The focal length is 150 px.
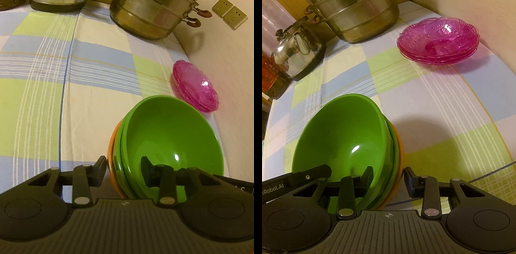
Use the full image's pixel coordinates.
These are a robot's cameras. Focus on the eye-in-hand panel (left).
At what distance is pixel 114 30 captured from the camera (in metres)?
0.393

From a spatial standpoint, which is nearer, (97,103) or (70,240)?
(70,240)

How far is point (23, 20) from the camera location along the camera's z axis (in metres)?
0.260

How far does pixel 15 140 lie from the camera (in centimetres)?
18.0

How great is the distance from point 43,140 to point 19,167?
2.36 inches

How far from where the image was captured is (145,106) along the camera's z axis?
0.175 metres

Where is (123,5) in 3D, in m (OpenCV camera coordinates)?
(-0.010, -0.379, 0.344)

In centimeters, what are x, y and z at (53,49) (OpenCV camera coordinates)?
(-16.8, -17.8, 27.3)

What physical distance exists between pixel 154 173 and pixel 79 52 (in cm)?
31.5

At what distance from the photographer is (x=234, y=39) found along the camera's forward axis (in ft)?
1.118

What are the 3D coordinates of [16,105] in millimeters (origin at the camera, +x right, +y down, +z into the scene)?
(-189, -36, 198)

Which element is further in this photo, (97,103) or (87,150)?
(97,103)

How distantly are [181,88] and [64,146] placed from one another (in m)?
0.292

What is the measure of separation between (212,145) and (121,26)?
0.451m

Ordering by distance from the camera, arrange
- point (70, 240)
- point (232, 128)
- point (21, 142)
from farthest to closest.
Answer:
1. point (232, 128)
2. point (21, 142)
3. point (70, 240)

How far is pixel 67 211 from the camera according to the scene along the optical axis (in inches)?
2.02

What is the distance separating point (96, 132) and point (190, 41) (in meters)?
0.587

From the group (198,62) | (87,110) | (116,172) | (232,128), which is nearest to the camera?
(116,172)

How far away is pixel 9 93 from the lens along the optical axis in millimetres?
195

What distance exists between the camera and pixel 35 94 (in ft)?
0.726

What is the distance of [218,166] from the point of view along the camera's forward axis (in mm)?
164

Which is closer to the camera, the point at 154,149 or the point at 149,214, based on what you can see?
the point at 149,214

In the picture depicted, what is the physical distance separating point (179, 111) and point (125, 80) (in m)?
0.170
